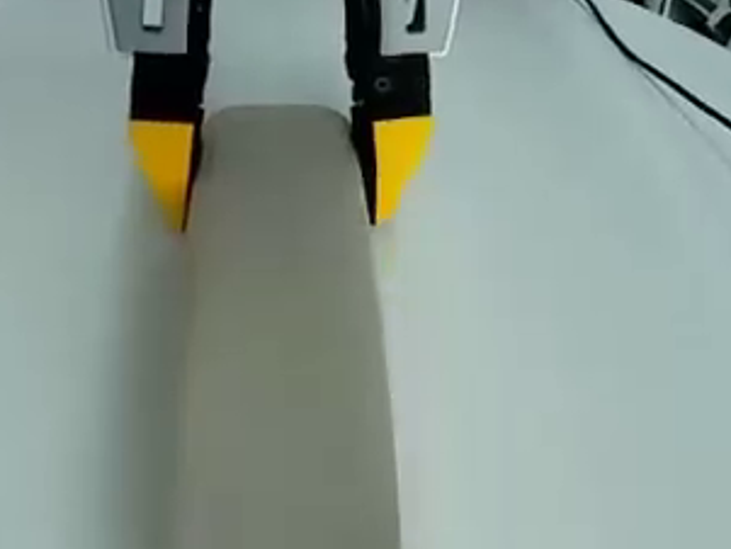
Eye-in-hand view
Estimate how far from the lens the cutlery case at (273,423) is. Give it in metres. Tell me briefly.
The cutlery case at (273,423) lies at roughly 0.110m from the camera.
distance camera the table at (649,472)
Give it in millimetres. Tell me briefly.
The depth of the table at (649,472) is 160mm.
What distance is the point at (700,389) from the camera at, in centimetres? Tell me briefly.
The point at (700,389) sits 18.9cm from the camera.
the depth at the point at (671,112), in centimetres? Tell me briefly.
Looking through the camera, the point at (671,112) is about 35.3cm away.
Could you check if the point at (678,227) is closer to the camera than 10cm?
no
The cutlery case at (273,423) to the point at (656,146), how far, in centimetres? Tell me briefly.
Going straight from the cutlery case at (273,423) to the point at (656,146) covers 32.1cm.
